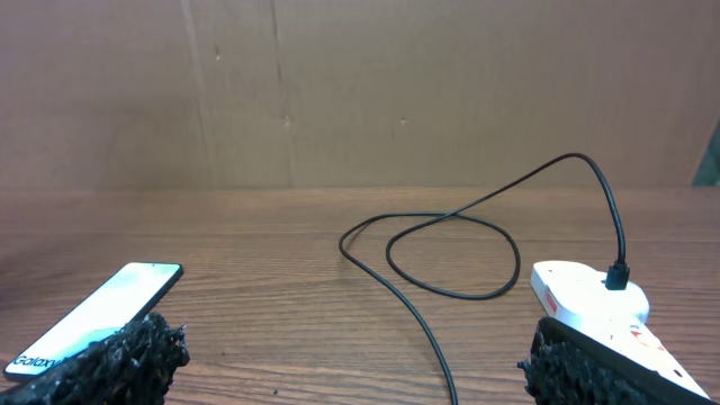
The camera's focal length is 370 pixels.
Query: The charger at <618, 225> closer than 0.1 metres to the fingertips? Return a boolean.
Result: False
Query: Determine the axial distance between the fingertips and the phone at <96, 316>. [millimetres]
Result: 205 millimetres
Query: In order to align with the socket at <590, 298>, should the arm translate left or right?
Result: Right
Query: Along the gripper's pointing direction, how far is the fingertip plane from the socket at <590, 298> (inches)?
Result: 6 inches
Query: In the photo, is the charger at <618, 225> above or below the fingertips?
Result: Above
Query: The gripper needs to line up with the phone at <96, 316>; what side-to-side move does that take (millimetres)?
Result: 260 millimetres left
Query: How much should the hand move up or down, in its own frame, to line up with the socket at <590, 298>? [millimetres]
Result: 118 millimetres down
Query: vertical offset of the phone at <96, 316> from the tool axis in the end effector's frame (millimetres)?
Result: 182 millimetres down
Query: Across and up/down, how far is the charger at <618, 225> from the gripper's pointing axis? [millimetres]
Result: 207 millimetres right and 66 millimetres down
